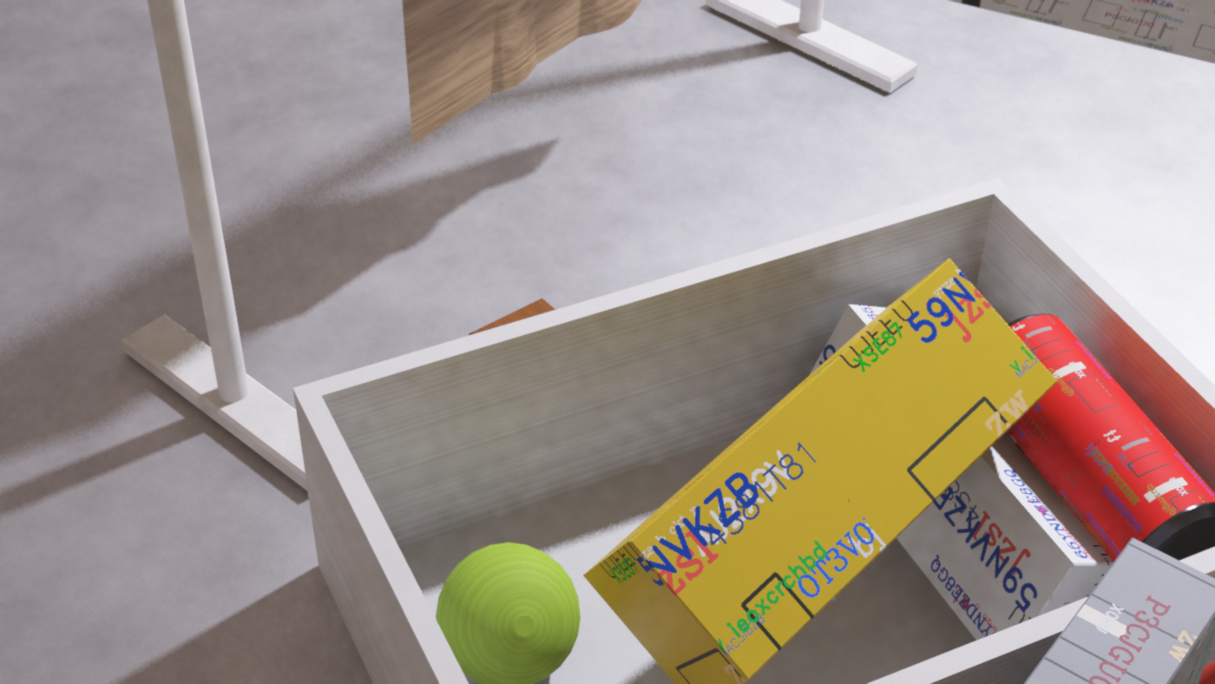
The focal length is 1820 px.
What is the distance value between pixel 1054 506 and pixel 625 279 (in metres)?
0.329

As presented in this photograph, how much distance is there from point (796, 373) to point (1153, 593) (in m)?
0.312

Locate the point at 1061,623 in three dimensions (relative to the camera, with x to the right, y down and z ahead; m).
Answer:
(0.180, 0.112, 0.722)

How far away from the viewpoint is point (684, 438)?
946mm

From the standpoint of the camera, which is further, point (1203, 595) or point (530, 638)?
point (530, 638)

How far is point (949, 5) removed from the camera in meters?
1.294

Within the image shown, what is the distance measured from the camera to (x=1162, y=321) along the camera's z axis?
104.2cm

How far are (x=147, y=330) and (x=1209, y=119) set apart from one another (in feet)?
2.259

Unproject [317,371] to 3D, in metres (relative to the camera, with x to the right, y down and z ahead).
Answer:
(-0.160, 0.016, 1.004)

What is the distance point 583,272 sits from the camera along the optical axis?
1069mm

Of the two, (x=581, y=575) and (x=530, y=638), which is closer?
(x=530, y=638)

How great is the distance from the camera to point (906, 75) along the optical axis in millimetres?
1214

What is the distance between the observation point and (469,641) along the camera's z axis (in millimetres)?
803

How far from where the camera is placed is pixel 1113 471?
79.6 centimetres

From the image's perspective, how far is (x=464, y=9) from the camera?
985mm

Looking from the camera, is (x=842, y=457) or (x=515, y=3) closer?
(x=842, y=457)

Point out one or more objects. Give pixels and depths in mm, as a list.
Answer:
- box (821, 483): 750 mm

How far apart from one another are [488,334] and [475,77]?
228 millimetres
